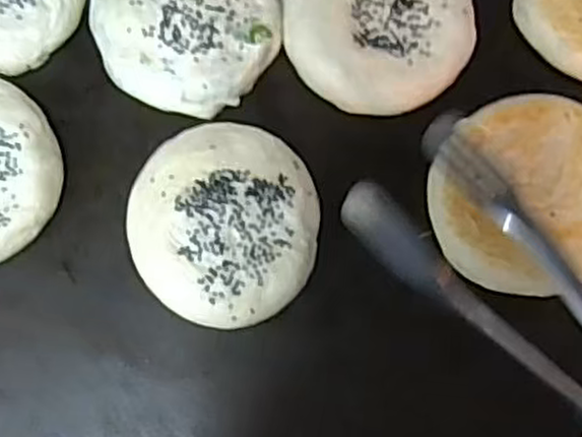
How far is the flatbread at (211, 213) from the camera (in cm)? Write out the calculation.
Edge pixels: (223, 122), (223, 331)
True size ≈ 13.2 cm
Apparent size = 331 - 122 = 209 px
Focal length ≈ 730 px
Distance from the camera = focal length * true size / apparent size = 730 * 13.2 / 209 = 46.1 cm
